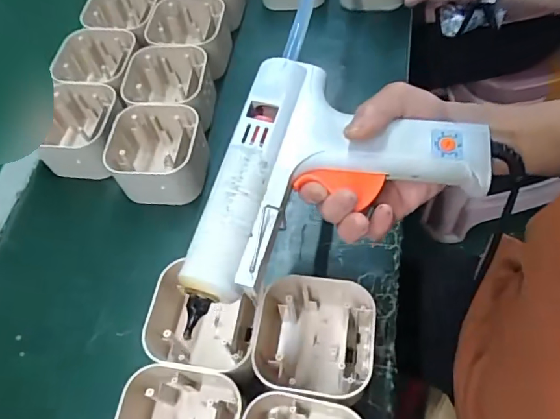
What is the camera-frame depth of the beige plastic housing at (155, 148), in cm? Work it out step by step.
Opposite edges: (102, 155), (209, 155)
Physical size across the view ~ 11.4 cm
Apparent size = 209 - 102 = 107 px
Focal length ~ 470 px
Distance from the camera = focal length * physical size / apparent size = 470 * 11.4 / 107 = 50.1 cm
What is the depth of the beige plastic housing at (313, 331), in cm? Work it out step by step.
Opposite edges: (314, 276), (314, 397)
Physical size across the view ~ 9.6 cm
Apparent size = 397 - 276 = 121 px
Distance from the camera = focal length * physical size / apparent size = 470 * 9.6 / 121 = 37.3 cm
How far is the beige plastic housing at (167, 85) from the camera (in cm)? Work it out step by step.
Opposite edges: (119, 90), (216, 90)
Physical size across the view ~ 11.3 cm
Apparent size = 216 - 119 = 97 px
Distance from the camera = focal length * physical size / apparent size = 470 * 11.3 / 97 = 54.8 cm
